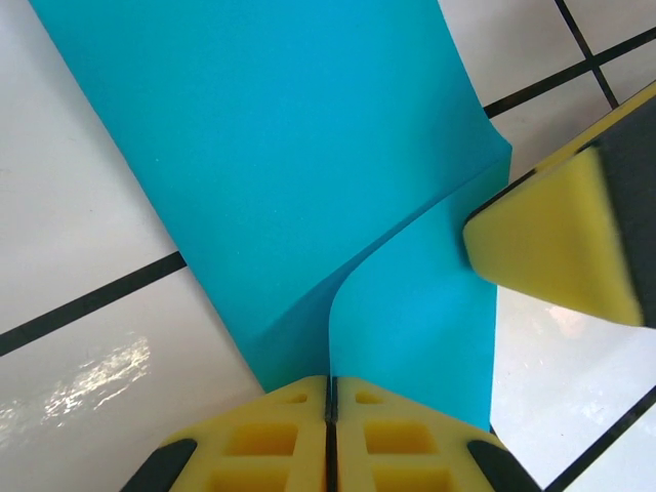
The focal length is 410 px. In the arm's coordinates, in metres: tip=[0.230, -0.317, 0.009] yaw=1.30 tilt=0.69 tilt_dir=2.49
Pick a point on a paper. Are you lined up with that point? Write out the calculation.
Paper: pixel (285, 130)
Spot straight below the gripper: (328, 394)
Gap right in the picture: about -0.013 m
Gap up in the picture: about 0.064 m
Picture right, in the arm's axes = (cos(yaw), sin(yaw)) = (cos(1.30), sin(1.30)) = (0.267, 0.964)
Picture up, in the arm's axes = (-sin(yaw), cos(yaw)) = (-0.964, 0.267)
Move = gap right * picture right + gap up * picture up = -0.013 * (0.267, 0.964) + 0.064 * (-0.964, 0.267) = (-0.065, 0.005) m
Goal = tip + move = (0.230, -0.317) + (-0.065, 0.005) = (0.165, -0.312) m
Length of the move = sqrt((-0.065)^2 + 0.005^2) = 0.065 m
Lined up (within 0.02 m)? 0.065 >= 0.02, so no
